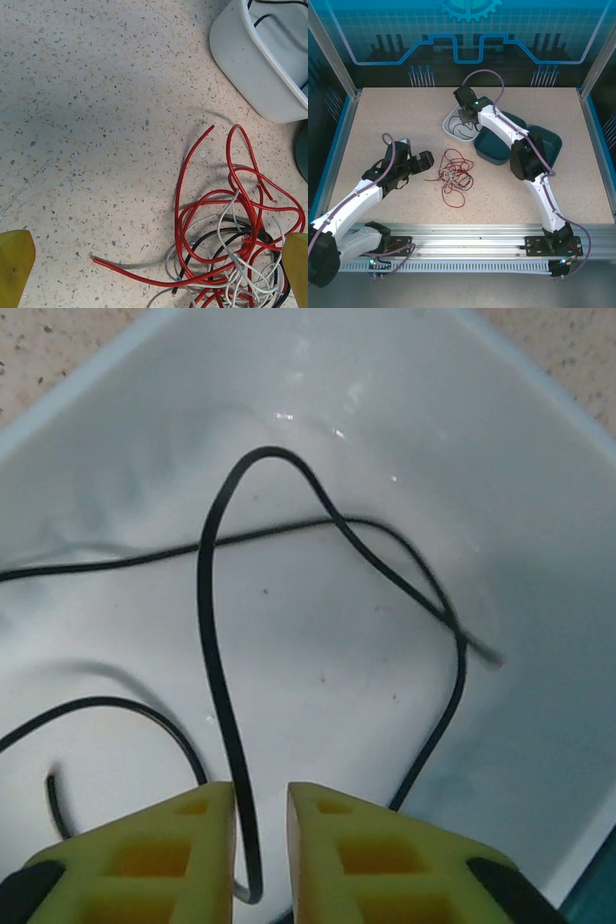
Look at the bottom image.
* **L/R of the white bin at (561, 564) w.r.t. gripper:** Right.
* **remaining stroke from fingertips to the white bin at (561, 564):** 7.8 cm.
